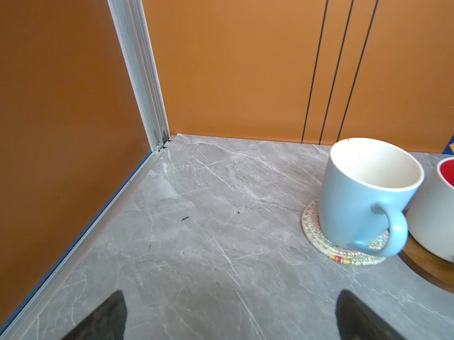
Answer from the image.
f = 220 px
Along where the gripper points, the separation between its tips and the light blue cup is 4.2 in.
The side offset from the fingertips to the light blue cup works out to 4.7 in right.
